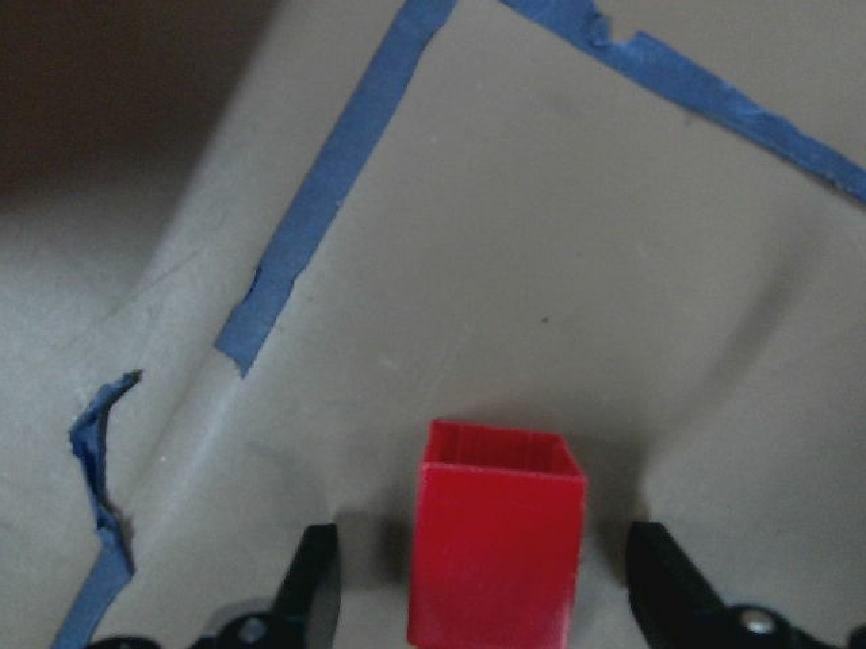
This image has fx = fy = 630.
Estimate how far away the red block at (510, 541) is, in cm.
11.5
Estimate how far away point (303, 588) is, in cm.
12.2
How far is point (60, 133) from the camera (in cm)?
14.4
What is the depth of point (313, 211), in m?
0.144
